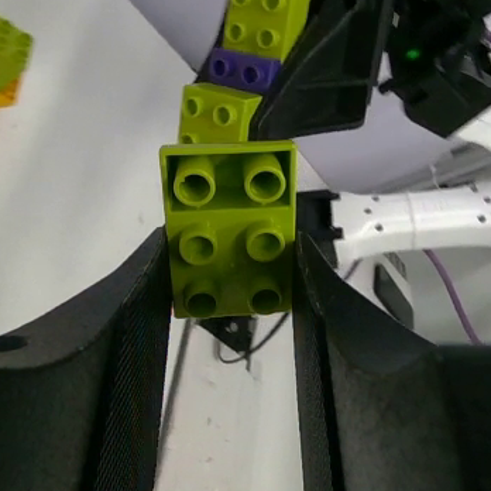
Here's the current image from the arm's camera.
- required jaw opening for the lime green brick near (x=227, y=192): 3 cm
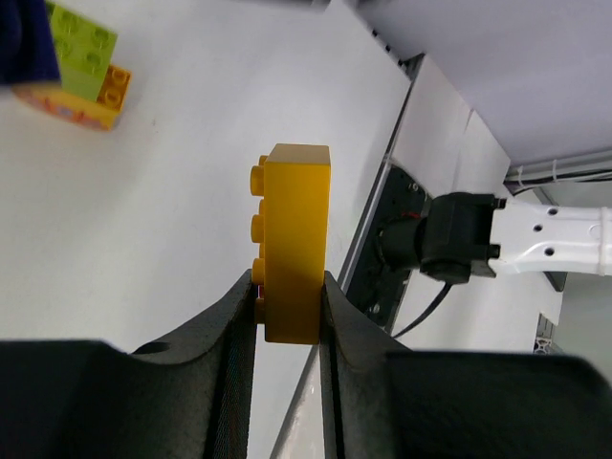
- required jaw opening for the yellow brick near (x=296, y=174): 2 cm
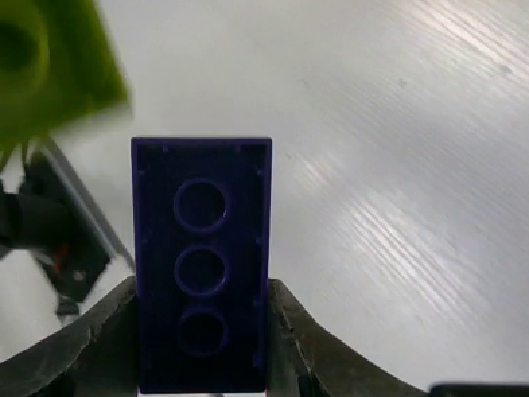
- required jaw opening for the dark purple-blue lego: 3 cm
